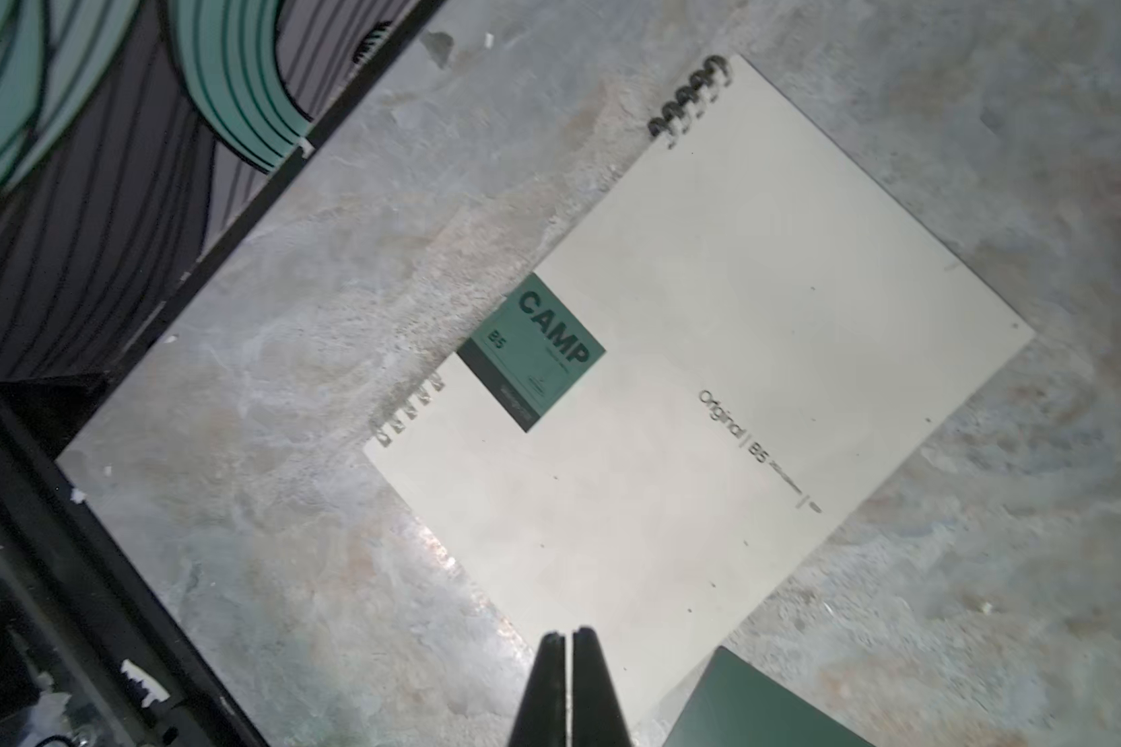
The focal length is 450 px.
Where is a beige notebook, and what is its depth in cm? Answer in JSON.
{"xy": [749, 334], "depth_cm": 22.3}
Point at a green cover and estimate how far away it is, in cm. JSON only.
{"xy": [749, 735], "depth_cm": 21.6}
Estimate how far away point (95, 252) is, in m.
0.239
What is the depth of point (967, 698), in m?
0.205
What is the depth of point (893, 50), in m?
0.224
